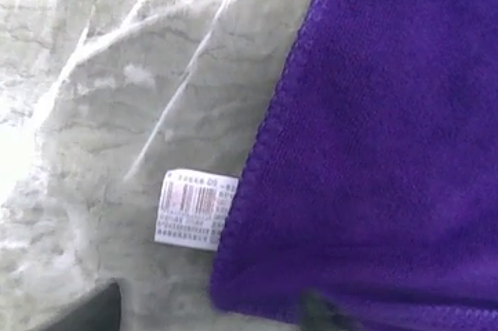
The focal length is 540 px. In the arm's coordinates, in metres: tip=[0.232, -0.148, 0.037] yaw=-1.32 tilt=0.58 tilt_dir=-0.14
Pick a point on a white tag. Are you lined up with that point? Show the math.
White tag: at (195, 199)
Where the gripper would land: (192, 257)
Offset right in the image ≈ 0.001 m
Offset up in the image ≈ 0.019 m
Image right, in the arm's axes = (cos(yaw), sin(yaw)) = (cos(-1.32), sin(-1.32)) = (0.248, -0.969)
Image up, in the arm's axes = (-sin(yaw), cos(yaw)) = (0.969, 0.248)
Move = offset right * image right + offset up * image up = 0.001 * (0.248, -0.969) + 0.019 * (0.969, 0.248) = (0.019, 0.004) m
Target = tip + move = (0.232, -0.148) + (0.019, 0.004) = (0.251, -0.144) m
Length of the move = sqrt(0.019^2 + 0.004^2) = 0.019 m
Lined up (within 0.02 m)? 0.019 < 0.02, so yes
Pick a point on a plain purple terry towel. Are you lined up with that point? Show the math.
Plain purple terry towel: at (458, 174)
Where the gripper would land: (192, 257)
Offset right in the image ≈ 0.087 m
Offset up in the image ≈ 0.025 m
Image right, in the arm's axes = (cos(yaw), sin(yaw)) = (cos(-1.32), sin(-1.32)) = (0.248, -0.969)
Image up, in the arm's axes = (-sin(yaw), cos(yaw)) = (0.969, 0.248)
Move = offset right * image right + offset up * image up = 0.087 * (0.248, -0.969) + 0.025 * (0.969, 0.248) = (0.046, -0.078) m
Target = tip + move = (0.232, -0.148) + (0.046, -0.078) = (0.278, -0.226) m
Length of the move = sqrt(0.046^2 + (-0.078)^2) = 0.091 m
Lined up (within 0.02 m)? 0.091 >= 0.02, so no
